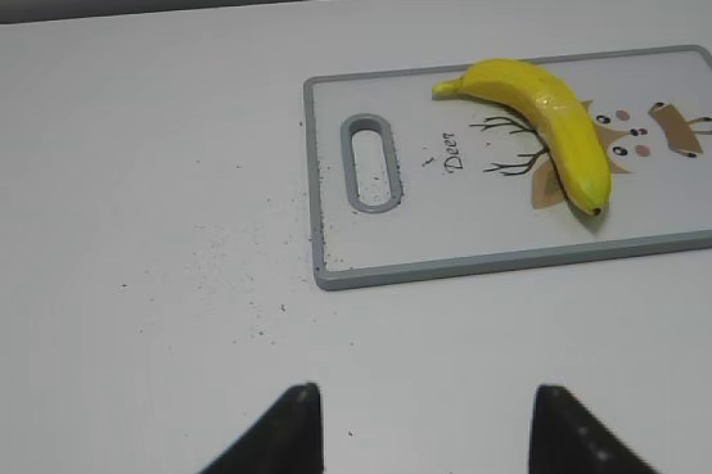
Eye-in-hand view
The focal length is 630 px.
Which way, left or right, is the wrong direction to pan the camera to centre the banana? Left
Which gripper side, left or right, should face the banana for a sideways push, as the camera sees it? Right
